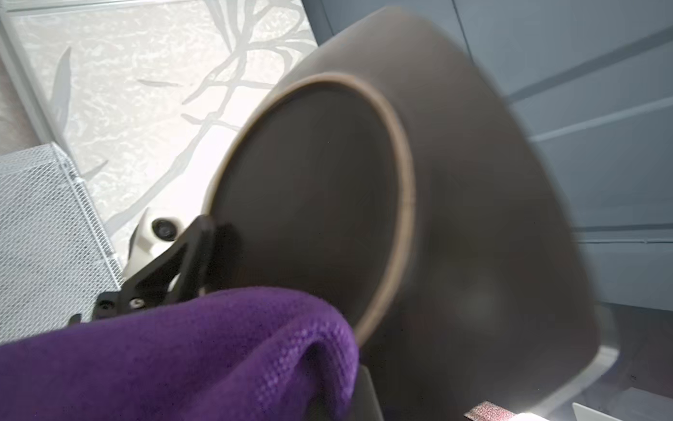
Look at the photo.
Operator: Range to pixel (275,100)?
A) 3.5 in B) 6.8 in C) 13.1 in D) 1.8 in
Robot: B) 6.8 in
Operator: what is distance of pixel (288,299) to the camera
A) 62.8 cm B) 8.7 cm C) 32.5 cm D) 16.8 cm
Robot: B) 8.7 cm
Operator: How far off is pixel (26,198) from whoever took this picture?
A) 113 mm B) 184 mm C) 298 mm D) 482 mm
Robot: D) 482 mm
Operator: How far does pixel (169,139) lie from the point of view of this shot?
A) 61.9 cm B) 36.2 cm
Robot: A) 61.9 cm
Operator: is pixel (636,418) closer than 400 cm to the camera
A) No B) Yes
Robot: B) Yes
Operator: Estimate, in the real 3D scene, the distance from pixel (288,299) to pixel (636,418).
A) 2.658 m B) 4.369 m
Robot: A) 2.658 m
